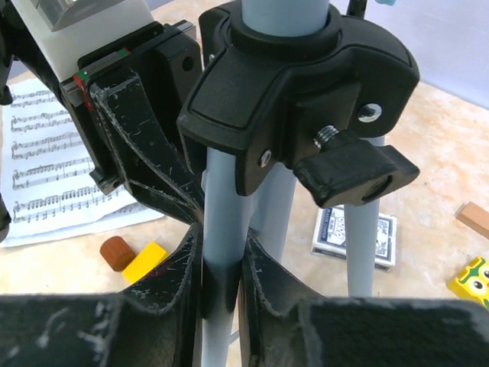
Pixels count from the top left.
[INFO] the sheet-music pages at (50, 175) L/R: left
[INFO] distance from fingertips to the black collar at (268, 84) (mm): 78
